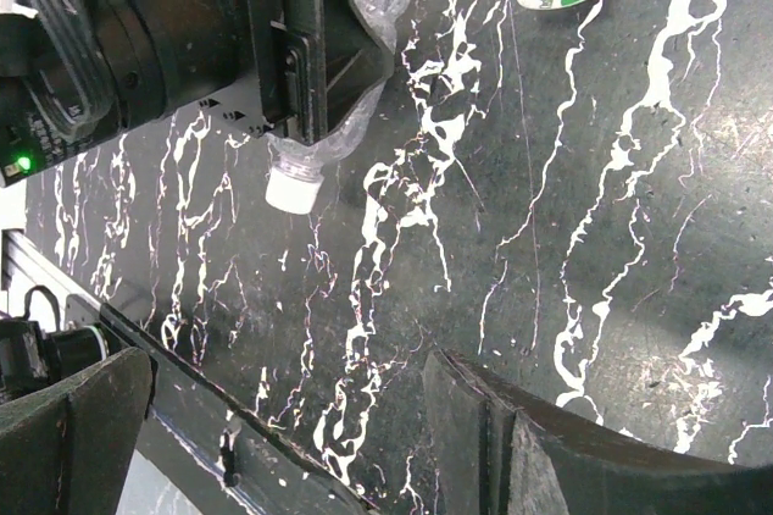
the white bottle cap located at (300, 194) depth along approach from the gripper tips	0.164 meters
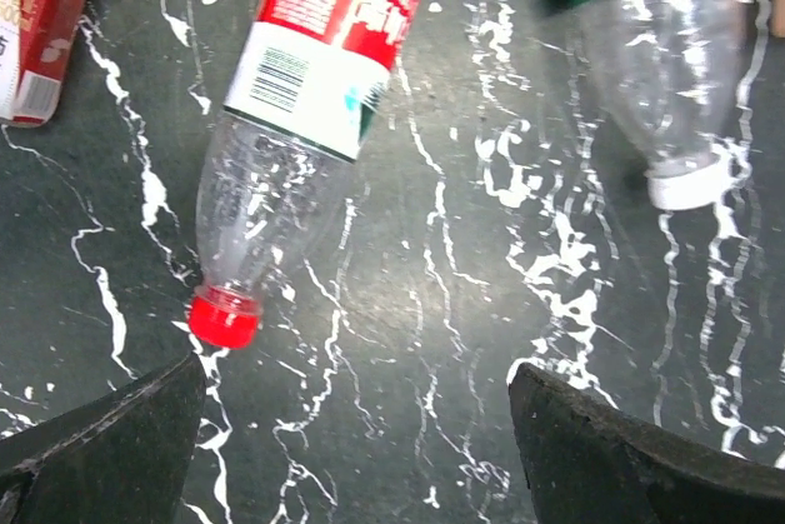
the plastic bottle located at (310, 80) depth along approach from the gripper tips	0.118 meters
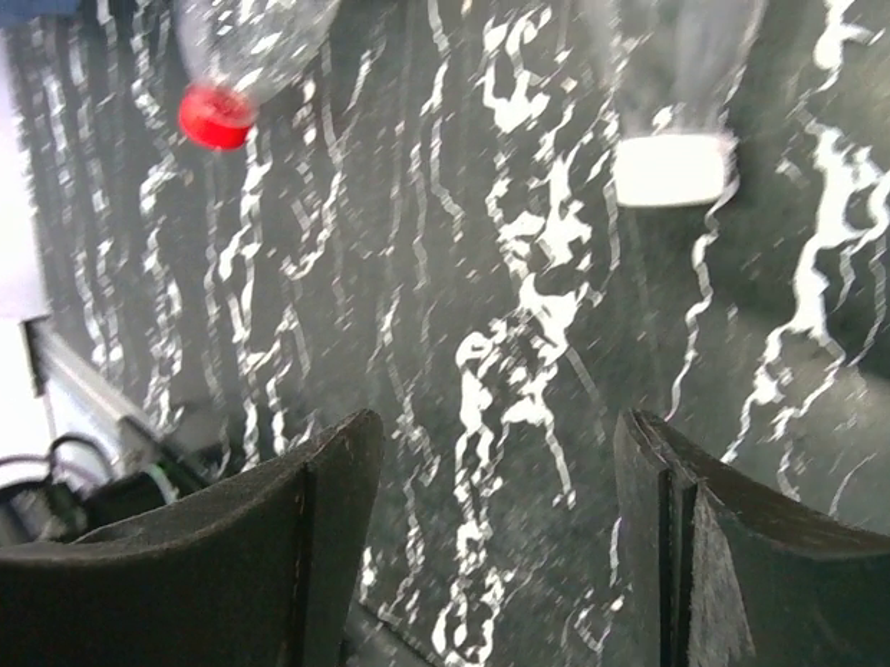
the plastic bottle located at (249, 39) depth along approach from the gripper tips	0.195 meters
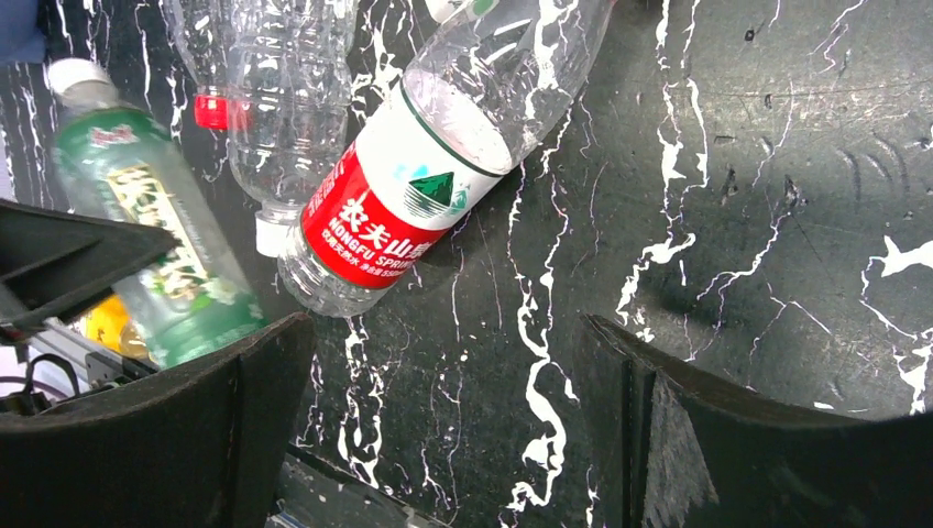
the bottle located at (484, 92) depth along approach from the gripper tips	0.083 meters
